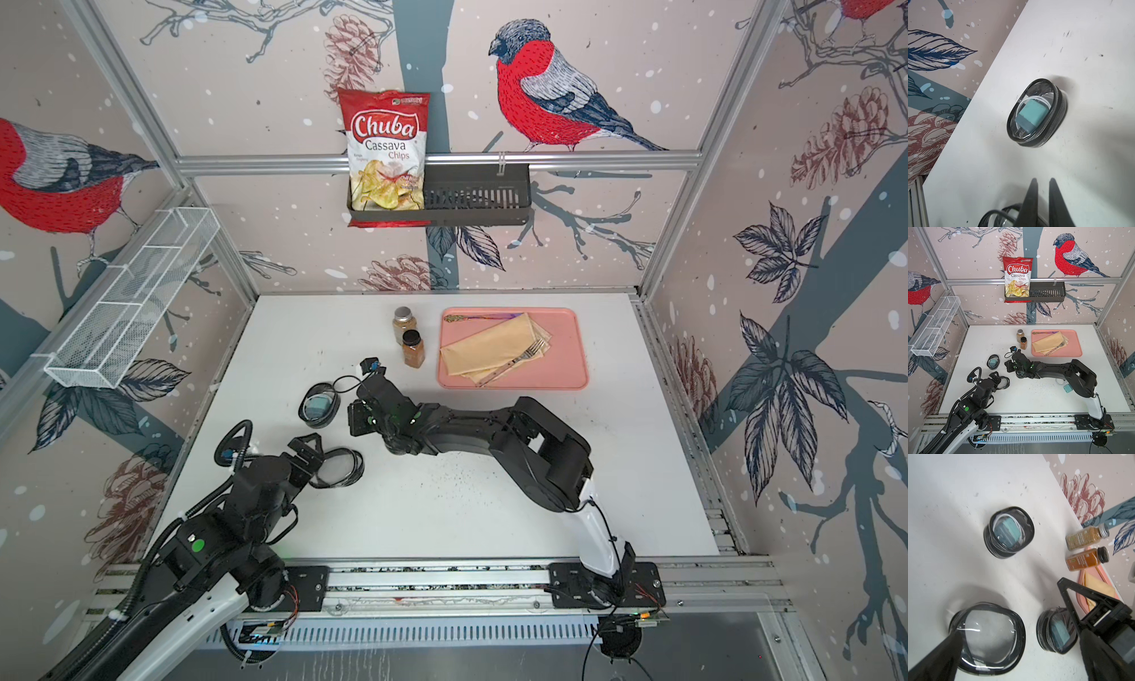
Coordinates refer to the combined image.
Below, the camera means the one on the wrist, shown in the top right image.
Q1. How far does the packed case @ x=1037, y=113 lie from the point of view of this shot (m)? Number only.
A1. 0.184

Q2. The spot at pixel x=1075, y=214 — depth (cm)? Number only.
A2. 14.1

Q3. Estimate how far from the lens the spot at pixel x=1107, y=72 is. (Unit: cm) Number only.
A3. 16.9

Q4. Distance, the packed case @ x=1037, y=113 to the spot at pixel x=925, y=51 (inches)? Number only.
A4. 14.4

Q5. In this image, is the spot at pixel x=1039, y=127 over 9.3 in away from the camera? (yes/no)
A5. no

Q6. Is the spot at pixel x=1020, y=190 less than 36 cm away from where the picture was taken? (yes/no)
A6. yes

